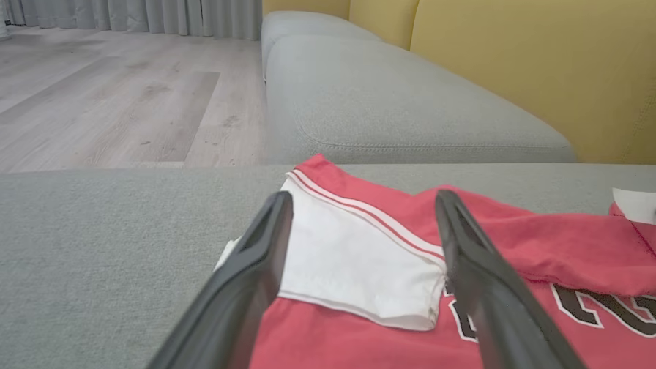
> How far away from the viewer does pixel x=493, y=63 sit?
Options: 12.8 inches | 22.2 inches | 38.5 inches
38.5 inches
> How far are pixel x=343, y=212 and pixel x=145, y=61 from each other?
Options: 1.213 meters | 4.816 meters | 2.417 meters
2.417 meters
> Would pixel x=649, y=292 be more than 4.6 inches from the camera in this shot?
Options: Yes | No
Yes
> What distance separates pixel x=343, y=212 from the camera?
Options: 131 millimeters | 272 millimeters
272 millimeters
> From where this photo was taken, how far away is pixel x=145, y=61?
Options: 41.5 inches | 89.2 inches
89.2 inches
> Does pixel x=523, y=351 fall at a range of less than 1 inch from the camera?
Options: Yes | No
No
